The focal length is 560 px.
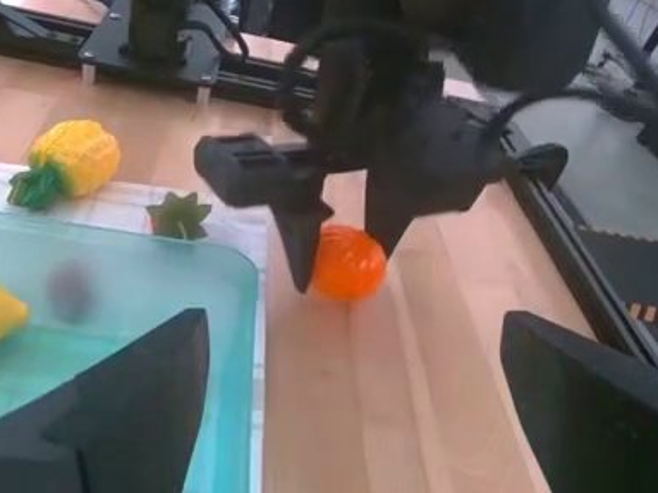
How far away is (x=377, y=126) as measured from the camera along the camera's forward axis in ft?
0.972

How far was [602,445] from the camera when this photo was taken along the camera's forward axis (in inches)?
2.97

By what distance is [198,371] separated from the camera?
10.1 centimetres

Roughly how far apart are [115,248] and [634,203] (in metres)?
2.859

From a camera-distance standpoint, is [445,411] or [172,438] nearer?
[172,438]

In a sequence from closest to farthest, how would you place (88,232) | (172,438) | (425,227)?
(172,438) < (88,232) < (425,227)

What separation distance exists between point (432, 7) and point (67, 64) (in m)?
0.390

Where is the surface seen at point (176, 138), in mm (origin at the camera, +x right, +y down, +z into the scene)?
(-131, -92, 468)

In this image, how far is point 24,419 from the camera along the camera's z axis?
0.209 ft

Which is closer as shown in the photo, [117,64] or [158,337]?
[158,337]

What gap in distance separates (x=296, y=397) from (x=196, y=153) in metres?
0.144

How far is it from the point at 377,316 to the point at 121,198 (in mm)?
195

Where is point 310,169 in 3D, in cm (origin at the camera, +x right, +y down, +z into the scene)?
(-1.0, -4.0, 29.0)

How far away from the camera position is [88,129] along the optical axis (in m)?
0.361

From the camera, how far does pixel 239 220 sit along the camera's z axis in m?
0.400

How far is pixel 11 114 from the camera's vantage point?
42.6cm

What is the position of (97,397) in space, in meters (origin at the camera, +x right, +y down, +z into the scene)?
(-0.030, 0.019, 0.070)

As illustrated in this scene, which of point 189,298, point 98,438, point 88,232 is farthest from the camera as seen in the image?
point 189,298

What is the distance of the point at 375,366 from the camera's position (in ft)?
1.102

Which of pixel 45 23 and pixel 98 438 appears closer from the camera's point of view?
pixel 98 438

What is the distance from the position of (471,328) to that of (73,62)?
42.2 centimetres

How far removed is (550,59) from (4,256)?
26.6 cm

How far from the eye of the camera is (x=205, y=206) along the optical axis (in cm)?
35.1
